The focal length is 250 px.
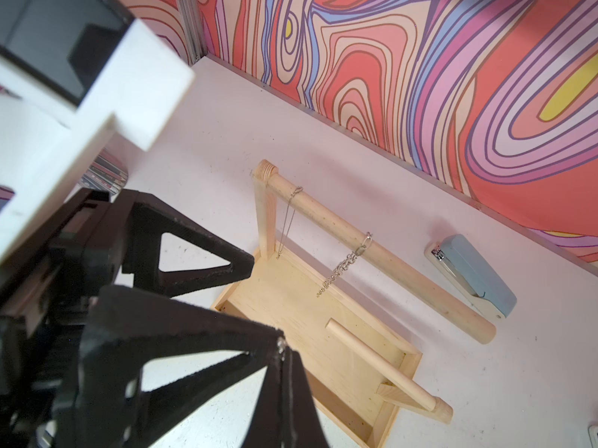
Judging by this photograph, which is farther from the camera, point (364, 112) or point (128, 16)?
point (364, 112)

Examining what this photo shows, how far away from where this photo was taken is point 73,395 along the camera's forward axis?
6.9 centimetres

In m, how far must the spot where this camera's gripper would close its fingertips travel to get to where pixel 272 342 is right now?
0.02

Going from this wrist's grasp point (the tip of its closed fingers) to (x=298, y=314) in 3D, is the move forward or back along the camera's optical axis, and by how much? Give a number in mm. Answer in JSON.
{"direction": "forward", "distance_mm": 334}

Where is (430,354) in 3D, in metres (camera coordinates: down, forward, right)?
(0.203, 0.431, 0.218)

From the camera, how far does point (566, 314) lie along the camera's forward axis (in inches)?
19.02

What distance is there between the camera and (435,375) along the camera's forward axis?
0.42 meters

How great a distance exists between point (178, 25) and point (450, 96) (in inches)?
25.06

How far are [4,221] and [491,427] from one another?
582mm

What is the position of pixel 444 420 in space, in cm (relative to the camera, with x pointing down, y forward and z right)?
(18.9, 26.7, 15.0)

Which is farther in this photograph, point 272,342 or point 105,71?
point 272,342

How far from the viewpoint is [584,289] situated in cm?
50.6

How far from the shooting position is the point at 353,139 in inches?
23.89

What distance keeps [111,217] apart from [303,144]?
0.50m

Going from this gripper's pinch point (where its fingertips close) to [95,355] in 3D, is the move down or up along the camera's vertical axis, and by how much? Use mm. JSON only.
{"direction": "up", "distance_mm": 17}

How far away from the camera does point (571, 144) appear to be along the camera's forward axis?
0.43 metres

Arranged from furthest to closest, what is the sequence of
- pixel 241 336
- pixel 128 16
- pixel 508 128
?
1. pixel 508 128
2. pixel 241 336
3. pixel 128 16

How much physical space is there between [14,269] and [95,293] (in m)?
0.03

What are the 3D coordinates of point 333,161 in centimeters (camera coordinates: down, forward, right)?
(-13.0, 56.3, 7.5)

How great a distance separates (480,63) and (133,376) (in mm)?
553

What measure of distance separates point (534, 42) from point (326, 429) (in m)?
0.59

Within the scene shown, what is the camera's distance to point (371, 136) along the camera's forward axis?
2.000ft

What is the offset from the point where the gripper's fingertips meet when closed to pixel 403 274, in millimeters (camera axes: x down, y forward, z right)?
(-10, 124, 93)

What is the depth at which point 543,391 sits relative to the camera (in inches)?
16.86

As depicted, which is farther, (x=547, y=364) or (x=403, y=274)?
(x=547, y=364)

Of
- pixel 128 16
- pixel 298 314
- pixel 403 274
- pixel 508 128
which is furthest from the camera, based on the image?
pixel 508 128

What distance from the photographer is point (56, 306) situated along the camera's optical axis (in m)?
0.09
